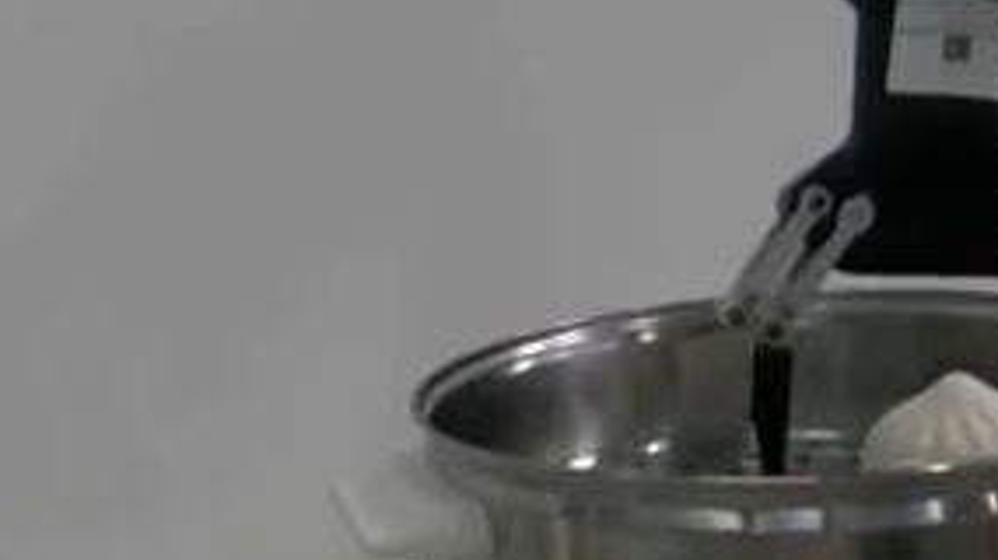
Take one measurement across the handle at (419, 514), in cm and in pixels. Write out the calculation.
Real span ≈ 4.1 cm
Opposite edges: (359, 542), (461, 495)
Span in the image = √((461 - 359)² + (542 - 495)²) = 112 px
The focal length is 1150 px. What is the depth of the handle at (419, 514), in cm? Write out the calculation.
Depth = focal length × real span / span in the image = 1150 × 4.1 / 112 = 42.1 cm
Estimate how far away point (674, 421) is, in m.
0.568
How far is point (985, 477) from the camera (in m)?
0.327
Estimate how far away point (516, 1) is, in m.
0.706
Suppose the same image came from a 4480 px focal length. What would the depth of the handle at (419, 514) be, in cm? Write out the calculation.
Depth = focal length × real span / span in the image = 4480 × 4.1 / 112 = 164.0 cm
